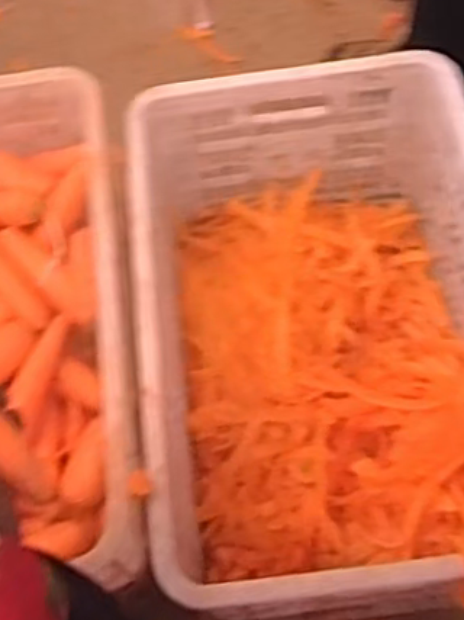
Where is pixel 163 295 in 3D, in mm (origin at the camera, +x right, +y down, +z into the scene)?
(-75, -18, 924)

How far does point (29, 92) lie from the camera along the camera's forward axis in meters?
0.913

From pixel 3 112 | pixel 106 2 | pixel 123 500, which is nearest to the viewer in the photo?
pixel 123 500

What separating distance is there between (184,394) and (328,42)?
25.13 inches

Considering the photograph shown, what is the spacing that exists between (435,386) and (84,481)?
36.6 cm

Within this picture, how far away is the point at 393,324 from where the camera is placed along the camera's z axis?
1019 mm

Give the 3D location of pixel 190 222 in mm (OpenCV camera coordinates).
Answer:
(-53, -114, 1085)

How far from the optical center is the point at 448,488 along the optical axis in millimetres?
807

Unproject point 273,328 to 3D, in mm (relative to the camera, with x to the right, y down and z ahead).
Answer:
(46, 19, 954)

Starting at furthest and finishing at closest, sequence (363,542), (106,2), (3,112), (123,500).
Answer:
(106,2) > (3,112) > (363,542) > (123,500)

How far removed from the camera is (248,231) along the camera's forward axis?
1022 millimetres

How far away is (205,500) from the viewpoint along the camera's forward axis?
89.4cm

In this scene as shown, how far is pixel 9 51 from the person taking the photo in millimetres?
1306

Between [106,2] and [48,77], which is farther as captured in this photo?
[106,2]

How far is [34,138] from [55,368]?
0.913 feet

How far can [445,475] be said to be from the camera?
0.817 m

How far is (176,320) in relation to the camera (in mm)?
930

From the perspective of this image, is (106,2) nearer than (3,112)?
No

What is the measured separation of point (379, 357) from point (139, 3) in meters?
0.707

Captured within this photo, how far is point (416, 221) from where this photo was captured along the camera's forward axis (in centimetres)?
107.8

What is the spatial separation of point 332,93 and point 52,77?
0.315 m

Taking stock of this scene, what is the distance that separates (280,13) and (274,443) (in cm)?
72.7
